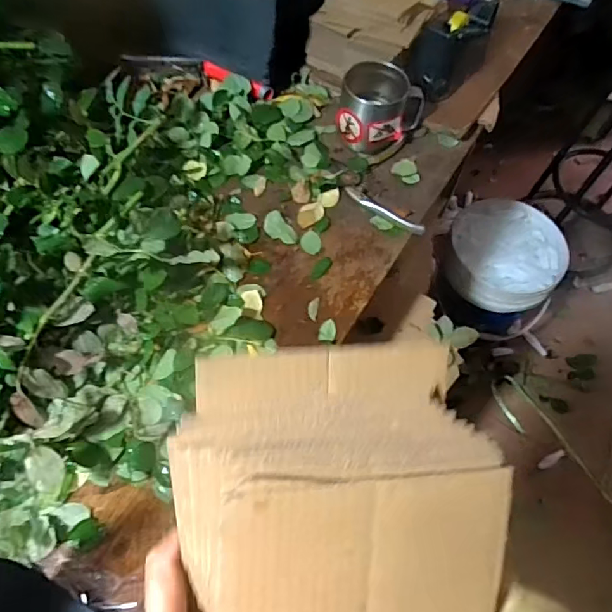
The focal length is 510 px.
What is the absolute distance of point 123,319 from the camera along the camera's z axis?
58.2 cm

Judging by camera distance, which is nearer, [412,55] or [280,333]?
[280,333]

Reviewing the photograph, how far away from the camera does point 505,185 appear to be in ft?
6.144

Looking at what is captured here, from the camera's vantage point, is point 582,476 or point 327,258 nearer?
point 327,258

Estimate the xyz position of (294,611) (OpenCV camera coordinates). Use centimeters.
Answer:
(-0.6, 15.6, 25.9)

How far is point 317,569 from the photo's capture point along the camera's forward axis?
10.12 inches

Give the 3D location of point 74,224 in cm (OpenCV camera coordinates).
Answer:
(-26.5, -9.3, 58.1)

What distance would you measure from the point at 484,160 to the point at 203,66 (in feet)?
4.263

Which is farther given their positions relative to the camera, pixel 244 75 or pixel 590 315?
pixel 590 315

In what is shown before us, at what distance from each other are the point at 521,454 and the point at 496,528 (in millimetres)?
1266

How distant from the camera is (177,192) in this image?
69.5cm

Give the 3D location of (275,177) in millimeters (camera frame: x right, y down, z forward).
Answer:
(-45, -193, 757)

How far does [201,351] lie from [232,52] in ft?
1.666

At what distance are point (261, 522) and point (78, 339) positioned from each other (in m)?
0.410

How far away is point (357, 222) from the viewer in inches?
29.00

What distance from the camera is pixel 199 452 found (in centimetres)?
26.9

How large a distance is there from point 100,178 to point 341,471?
1.698 ft

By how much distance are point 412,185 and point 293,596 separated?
646mm

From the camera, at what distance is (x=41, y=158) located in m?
0.611

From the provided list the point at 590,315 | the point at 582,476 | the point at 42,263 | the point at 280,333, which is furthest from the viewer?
the point at 590,315

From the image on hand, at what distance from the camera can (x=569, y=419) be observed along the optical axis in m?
1.435

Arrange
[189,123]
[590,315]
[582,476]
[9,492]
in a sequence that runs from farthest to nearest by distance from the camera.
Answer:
[590,315] → [582,476] → [189,123] → [9,492]

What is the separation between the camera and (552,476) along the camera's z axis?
1.380m
